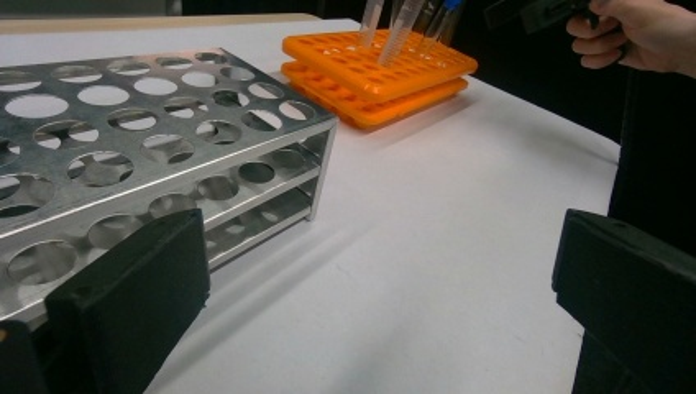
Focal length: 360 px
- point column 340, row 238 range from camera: 225 millimeters
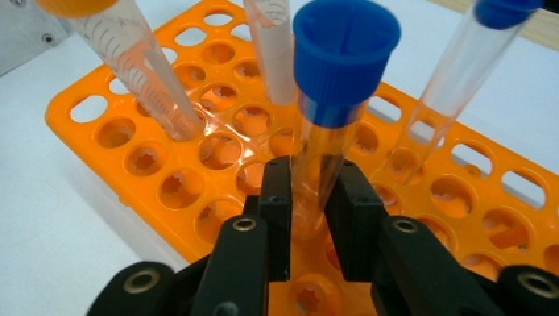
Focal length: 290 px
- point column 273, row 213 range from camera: 73 millimeters
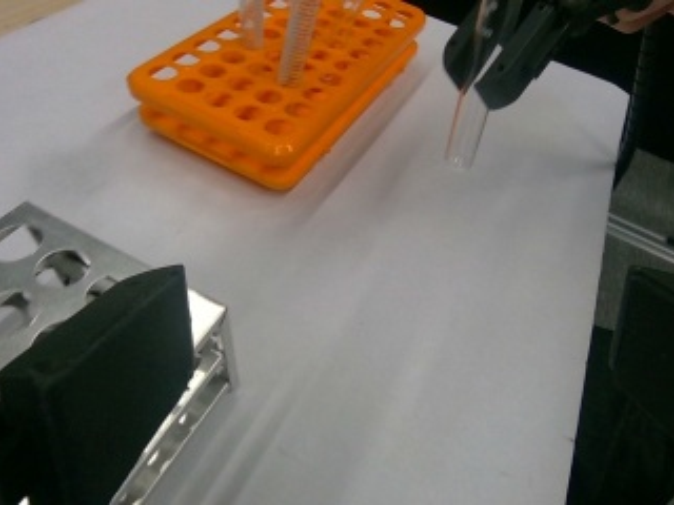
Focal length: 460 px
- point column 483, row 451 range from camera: 227 millimeters
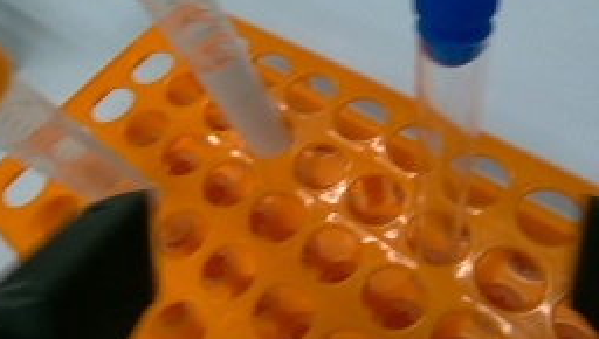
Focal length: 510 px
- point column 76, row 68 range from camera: 295 millimeters
